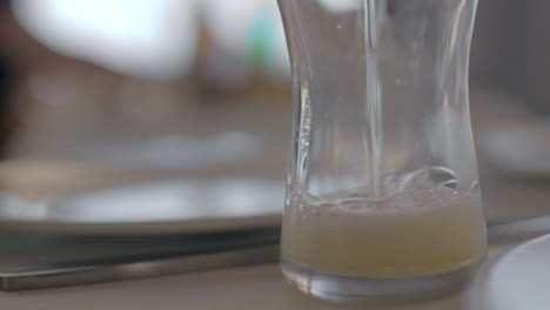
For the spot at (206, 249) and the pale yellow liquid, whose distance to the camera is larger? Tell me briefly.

Farther: the spot at (206, 249)

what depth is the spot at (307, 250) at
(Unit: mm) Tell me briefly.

Roughly 309 mm from the viewpoint.

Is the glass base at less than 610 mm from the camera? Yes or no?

yes

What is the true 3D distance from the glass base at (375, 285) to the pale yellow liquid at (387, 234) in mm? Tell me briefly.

I get 16 mm.

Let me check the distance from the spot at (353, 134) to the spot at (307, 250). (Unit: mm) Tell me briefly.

It's about 41 mm.

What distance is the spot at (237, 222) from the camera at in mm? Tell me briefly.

Depth: 355 mm.

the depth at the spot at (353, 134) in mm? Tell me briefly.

It's roughly 316 mm from the lens.

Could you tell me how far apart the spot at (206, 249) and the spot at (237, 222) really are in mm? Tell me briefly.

roughly 16 mm

